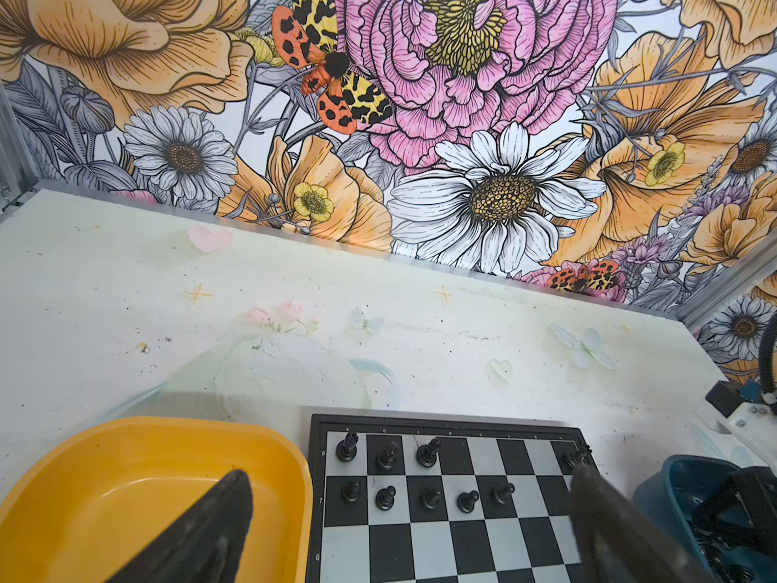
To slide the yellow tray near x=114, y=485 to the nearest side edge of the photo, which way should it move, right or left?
Left.
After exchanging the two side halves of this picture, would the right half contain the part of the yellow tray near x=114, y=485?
Yes.
